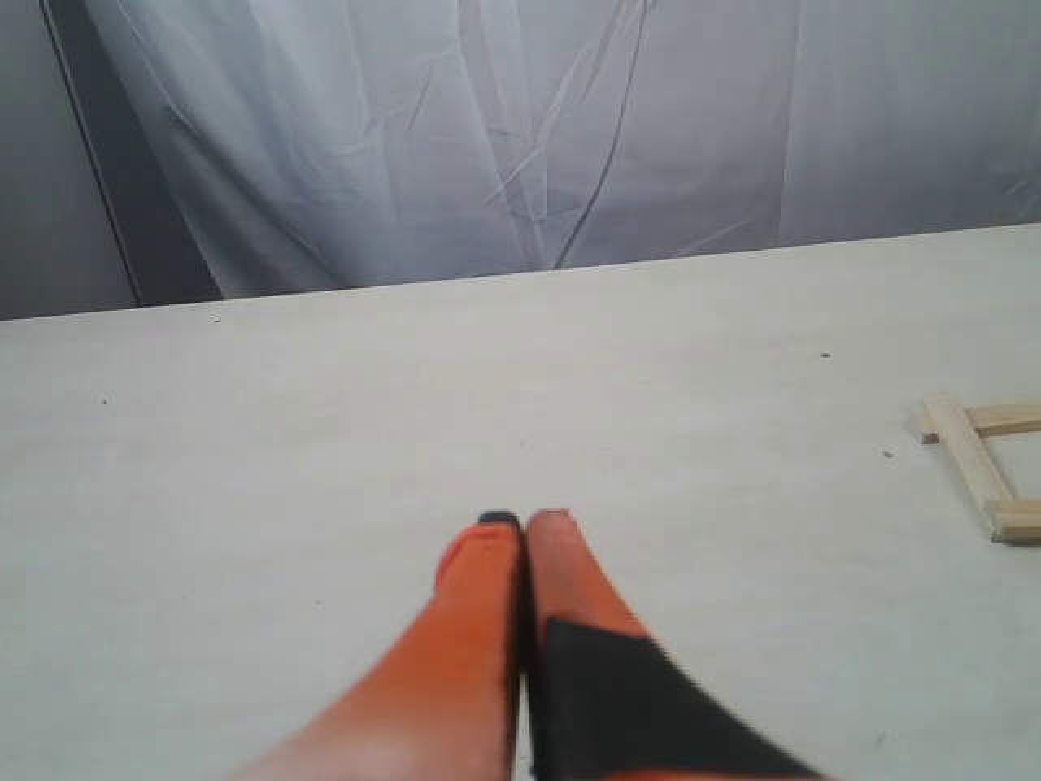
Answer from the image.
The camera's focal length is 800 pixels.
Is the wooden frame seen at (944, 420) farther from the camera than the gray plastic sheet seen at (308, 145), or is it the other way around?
My answer is the gray plastic sheet.
